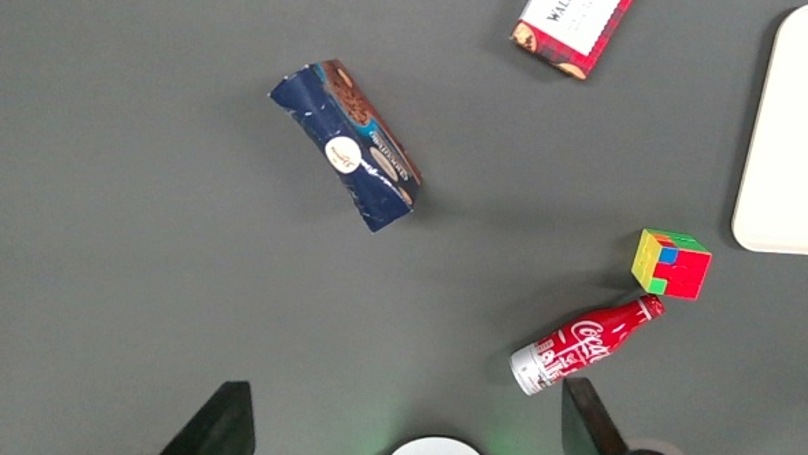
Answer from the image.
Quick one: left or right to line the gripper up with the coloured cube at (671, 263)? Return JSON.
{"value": "right"}
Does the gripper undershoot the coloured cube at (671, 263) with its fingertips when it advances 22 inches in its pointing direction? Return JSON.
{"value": false}
